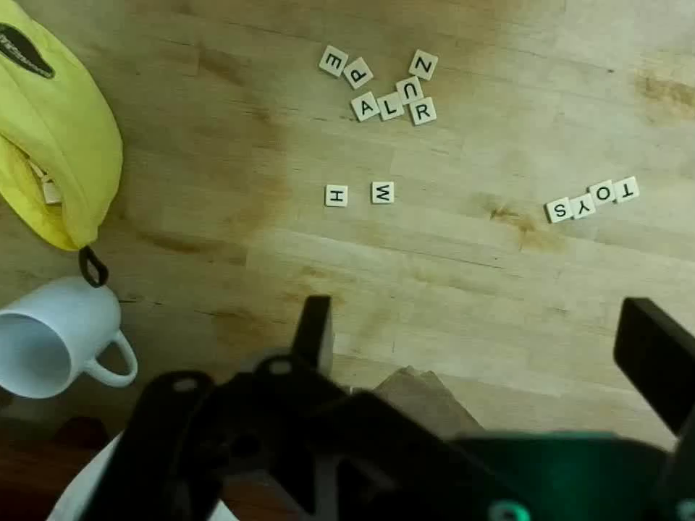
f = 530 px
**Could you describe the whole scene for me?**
Small cream letter tiles lie on a worn, light wooden surface, some in a loose cluster, two by themselves and four in a row off to the right. A yellow banana-shaped pouch sits at the left edge, with a white mug lying on its side below it. Black gripper parts fill much of the lower part of the view.

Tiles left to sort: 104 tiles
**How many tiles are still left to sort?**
There are 104 tiles left to sort.

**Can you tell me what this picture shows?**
It shows a wooden surface seen from above, with small letter tiles scattered on it, a yellow banana-shaped pouch and a white mug at the left, and dark gripper parts along the bottom.

**The yellow banana-shaped pouch at (49,130) and the white mug at (82,312): which of them is farther from the lens? Tell me briefly.**
I'd go with the white mug.

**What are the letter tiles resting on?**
A wooden tabletop.

